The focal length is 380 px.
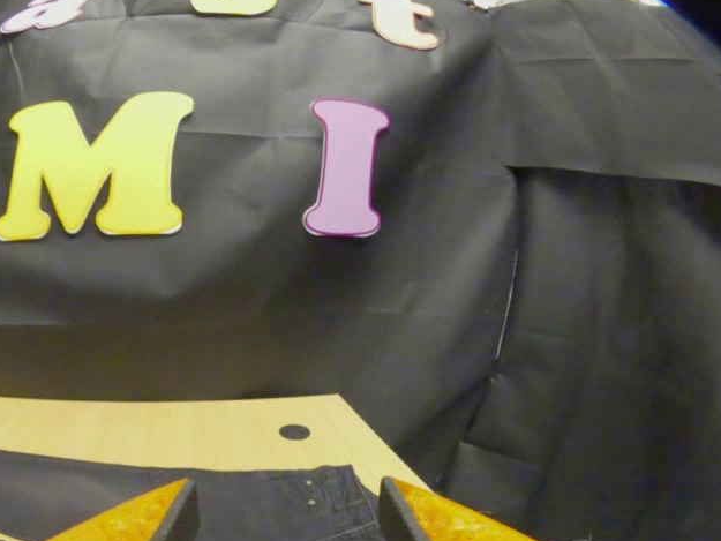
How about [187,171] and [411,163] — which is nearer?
[187,171]

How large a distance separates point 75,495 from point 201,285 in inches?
16.95

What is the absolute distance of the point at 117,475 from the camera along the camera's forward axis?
0.333 metres

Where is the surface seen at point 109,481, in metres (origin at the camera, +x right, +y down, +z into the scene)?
(-0.314, 0.297, 0.314)

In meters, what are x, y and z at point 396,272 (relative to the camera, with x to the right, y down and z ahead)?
(0.077, 0.004, 0.789)

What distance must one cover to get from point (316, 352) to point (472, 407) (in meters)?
0.489

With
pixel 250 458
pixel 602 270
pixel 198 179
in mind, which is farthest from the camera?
pixel 602 270

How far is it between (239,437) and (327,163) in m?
0.584

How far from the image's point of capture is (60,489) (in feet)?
0.854

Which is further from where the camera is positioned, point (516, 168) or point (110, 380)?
point (516, 168)

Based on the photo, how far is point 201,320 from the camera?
606 mm

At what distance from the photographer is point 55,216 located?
46.2 centimetres

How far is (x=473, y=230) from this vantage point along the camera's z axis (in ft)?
2.816

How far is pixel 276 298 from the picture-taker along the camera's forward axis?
0.670 metres

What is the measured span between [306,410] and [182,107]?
0.697 meters

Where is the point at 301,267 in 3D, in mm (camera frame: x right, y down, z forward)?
(-108, -8, 683)

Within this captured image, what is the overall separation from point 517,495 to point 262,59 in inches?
52.11

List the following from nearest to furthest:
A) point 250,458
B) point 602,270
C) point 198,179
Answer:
1. point 250,458
2. point 198,179
3. point 602,270

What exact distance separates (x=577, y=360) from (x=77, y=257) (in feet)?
3.492

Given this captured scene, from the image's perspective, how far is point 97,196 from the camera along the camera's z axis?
1.617 feet

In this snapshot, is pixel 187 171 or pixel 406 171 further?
pixel 406 171

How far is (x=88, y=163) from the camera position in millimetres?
477

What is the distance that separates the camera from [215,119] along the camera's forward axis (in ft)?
1.913
